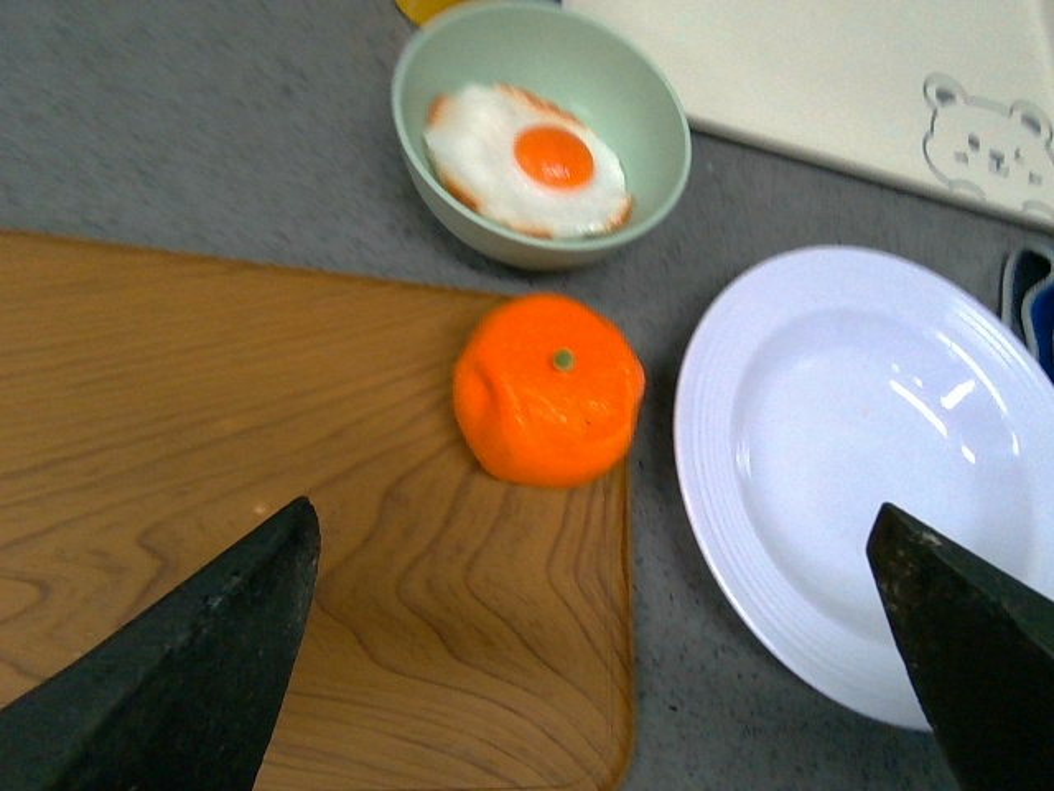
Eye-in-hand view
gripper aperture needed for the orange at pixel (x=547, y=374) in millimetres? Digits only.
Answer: 68
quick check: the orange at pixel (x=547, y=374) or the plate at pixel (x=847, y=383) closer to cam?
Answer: orange
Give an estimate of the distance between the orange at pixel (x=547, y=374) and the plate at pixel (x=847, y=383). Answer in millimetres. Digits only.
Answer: 193
